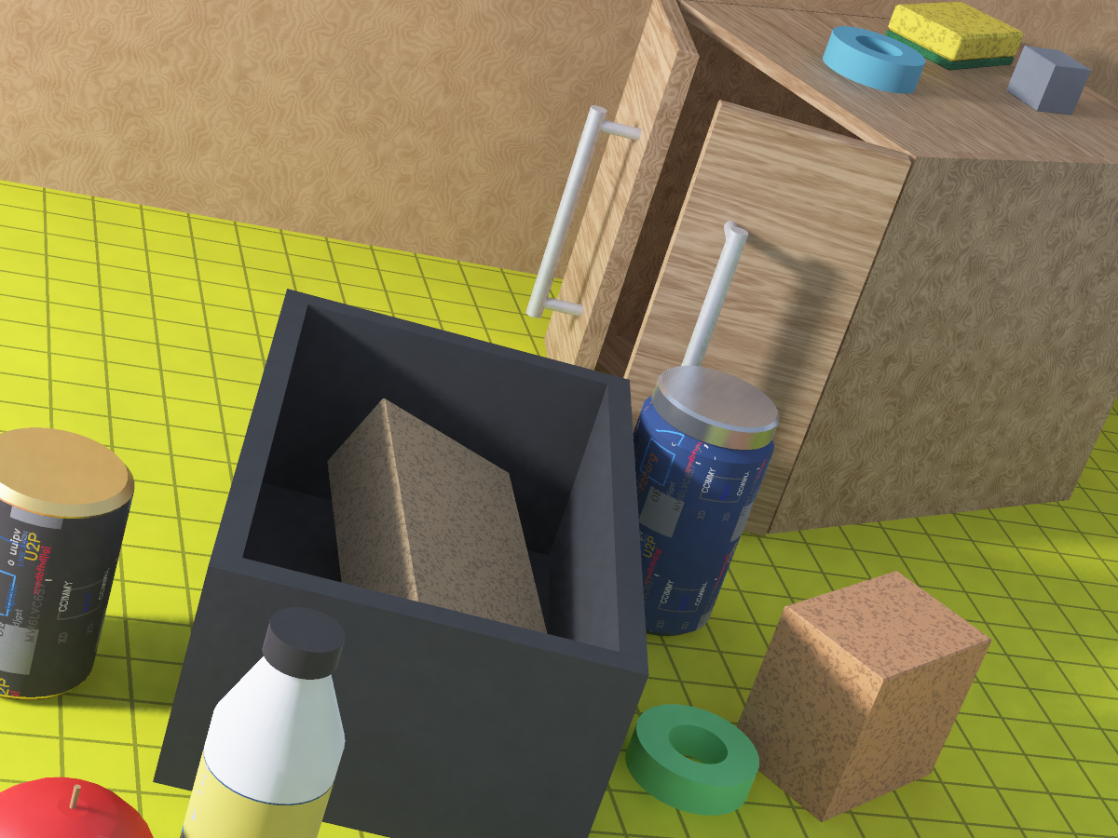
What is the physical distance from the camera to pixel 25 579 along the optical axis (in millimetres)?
968

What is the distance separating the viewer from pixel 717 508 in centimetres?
117.8

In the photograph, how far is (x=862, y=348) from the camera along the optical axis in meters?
1.32

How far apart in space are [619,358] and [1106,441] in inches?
16.38

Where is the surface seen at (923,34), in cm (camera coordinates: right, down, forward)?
(24.8, -26.1, 145.8)

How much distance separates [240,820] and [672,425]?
15.90 inches

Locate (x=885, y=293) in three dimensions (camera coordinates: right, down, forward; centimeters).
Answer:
(19.9, -7.6, 130.5)

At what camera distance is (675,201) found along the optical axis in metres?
1.51

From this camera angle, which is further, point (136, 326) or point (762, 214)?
point (136, 326)

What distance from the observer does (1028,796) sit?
3.888 feet

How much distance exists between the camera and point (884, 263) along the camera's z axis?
128.9 centimetres

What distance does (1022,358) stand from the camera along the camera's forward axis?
1.42 m

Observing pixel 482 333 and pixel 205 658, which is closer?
pixel 205 658

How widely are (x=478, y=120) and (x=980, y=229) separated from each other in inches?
16.01

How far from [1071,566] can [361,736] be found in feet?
2.15

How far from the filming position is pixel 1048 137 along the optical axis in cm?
137.6

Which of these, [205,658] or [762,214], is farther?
[762,214]

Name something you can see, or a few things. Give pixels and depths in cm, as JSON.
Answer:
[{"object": "box", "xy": [859, 692], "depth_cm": 107.6}, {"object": "block", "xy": [1048, 80], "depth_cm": 141.5}]
